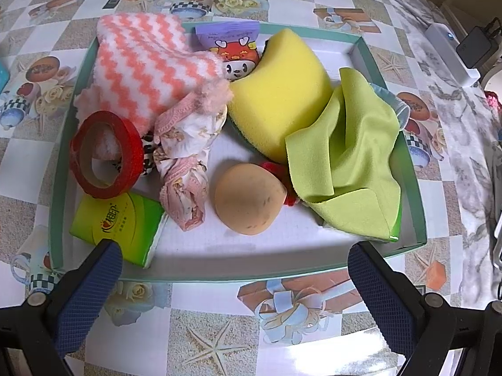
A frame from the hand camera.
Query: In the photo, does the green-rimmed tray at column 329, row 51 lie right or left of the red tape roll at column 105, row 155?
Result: right
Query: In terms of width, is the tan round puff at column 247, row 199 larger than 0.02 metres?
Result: yes
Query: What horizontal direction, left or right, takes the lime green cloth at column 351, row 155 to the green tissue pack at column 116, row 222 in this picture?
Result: left
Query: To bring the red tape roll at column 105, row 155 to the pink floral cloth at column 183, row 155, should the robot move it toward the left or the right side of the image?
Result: right
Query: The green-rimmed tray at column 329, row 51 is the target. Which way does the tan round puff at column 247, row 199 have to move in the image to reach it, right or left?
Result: right
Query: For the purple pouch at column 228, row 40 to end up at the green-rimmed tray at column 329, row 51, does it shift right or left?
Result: right
